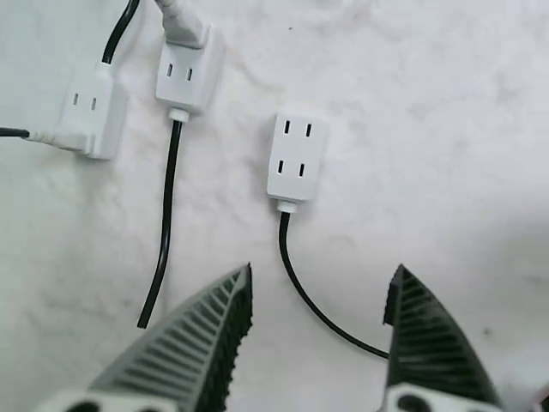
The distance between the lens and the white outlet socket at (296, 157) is 8.4 in.
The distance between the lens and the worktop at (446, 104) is 8.1 in.
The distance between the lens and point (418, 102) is 8.1 in.
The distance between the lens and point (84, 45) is 8.7 in.
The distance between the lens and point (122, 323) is 9.7 in.
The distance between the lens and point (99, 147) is 8.7 in.
